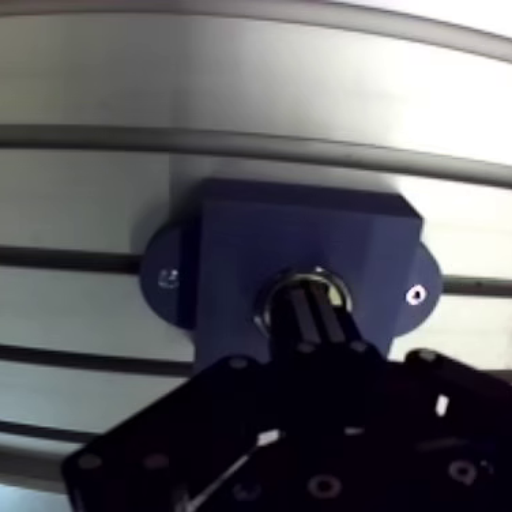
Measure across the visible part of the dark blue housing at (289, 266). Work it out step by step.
Actual size ≈ 11.3 cm
Opposite edges: (139, 282), (429, 252)
Size in the image = sqrt((429 - 139)^2 + (282 - 252)^2) = 292 px
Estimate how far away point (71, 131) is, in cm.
18.6
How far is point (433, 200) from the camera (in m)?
0.190
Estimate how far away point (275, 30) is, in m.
0.163
